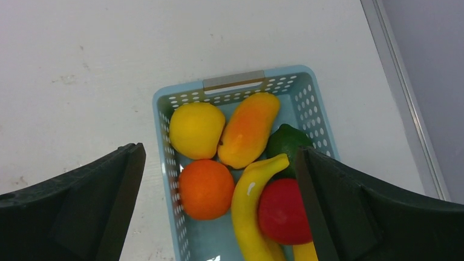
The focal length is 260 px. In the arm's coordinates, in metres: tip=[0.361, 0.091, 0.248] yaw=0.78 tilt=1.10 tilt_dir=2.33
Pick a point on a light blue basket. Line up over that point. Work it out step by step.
Light blue basket: pixel (203, 238)
Where the gripper would land: (214, 164)
Error right in the picture ≈ -0.013 m
Error up in the picture ≈ -0.098 m
Picture right, in the arm's axes = (cos(yaw), sin(yaw)) = (cos(0.78), sin(0.78)) = (0.711, 0.703)
Picture up, in the arm's axes = (-sin(yaw), cos(yaw)) = (-0.703, 0.711)
Move = error right * picture right + error up * picture up = -0.013 * (0.711, 0.703) + (-0.098) * (-0.703, 0.711) = (0.060, -0.079) m
Goal = tip + move = (0.361, 0.091) + (0.060, -0.079) = (0.421, 0.012) m
Distance to move = sqrt(0.060^2 + (-0.079)^2) = 0.099 m
Lined up to begin with (within 0.02 m)? 0.099 >= 0.02, so no
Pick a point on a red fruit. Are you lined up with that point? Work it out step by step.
Red fruit: pixel (281, 212)
Where the gripper would land: (214, 164)
Error right in the picture ≈ 0.074 m
Error up in the picture ≈ -0.053 m
Picture right, in the arm's axes = (cos(yaw), sin(yaw)) = (cos(0.78), sin(0.78)) = (0.711, 0.703)
Picture up, in the arm's axes = (-sin(yaw), cos(yaw)) = (-0.703, 0.711)
Move = error right * picture right + error up * picture up = 0.074 * (0.711, 0.703) + (-0.053) * (-0.703, 0.711) = (0.090, 0.014) m
Goal = tip + move = (0.361, 0.091) + (0.090, 0.014) = (0.451, 0.105) m
Distance to move = sqrt(0.090^2 + 0.014^2) = 0.091 m
Lined up (within 0.02 m)? 0.091 >= 0.02, so no
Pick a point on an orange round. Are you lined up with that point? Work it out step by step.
Orange round: pixel (207, 183)
Where the gripper would land: (214, 164)
Error right in the picture ≈ -0.008 m
Error up in the picture ≈ -0.023 m
Picture right, in the arm's axes = (cos(yaw), sin(yaw)) = (cos(0.78), sin(0.78)) = (0.711, 0.703)
Picture up, in the arm's axes = (-sin(yaw), cos(yaw)) = (-0.703, 0.711)
Move = error right * picture right + error up * picture up = -0.008 * (0.711, 0.703) + (-0.023) * (-0.703, 0.711) = (0.010, -0.022) m
Goal = tip + move = (0.361, 0.091) + (0.010, -0.022) = (0.371, 0.069) m
Distance to move = sqrt(0.010^2 + (-0.022)^2) = 0.024 m
Lined up (within 0.02 m)? 0.024 >= 0.02, so no
